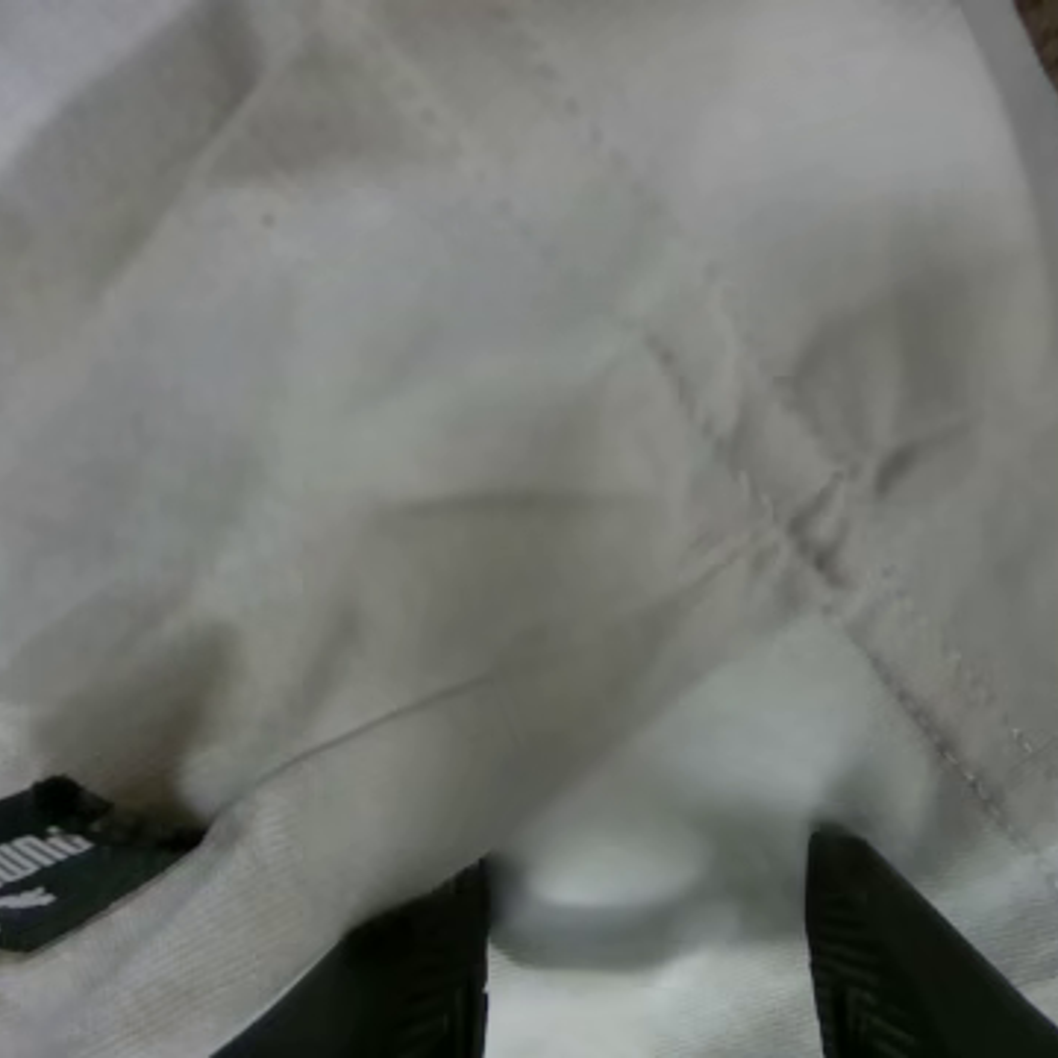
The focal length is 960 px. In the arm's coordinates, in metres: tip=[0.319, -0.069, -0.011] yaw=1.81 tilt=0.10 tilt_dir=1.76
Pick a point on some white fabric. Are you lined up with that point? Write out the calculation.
White fabric: at (474, 427)
Where the gripper would land: (667, 870)
Gap right in the picture ≈ -0.015 m
Gap up in the picture ≈ 0.047 m
Picture right, in the arm's axes = (cos(yaw), sin(yaw)) = (cos(1.81), sin(1.81)) = (-0.237, 0.972)
Picture up, in the arm's axes = (-sin(yaw), cos(yaw)) = (-0.972, -0.237)
Move = gap right × picture right + gap up × picture up = -0.015 × (-0.237, 0.972) + 0.047 × (-0.972, -0.237) = (-0.042, -0.026) m
Target = tip + move = (0.319, -0.069) + (-0.042, -0.026) = (0.277, -0.095) m
Length of the move = √((-0.042)² + (-0.026)²) = 0.049 m
Lined up (within 0.02 m)? 0.049 ≥ 0.02, so no
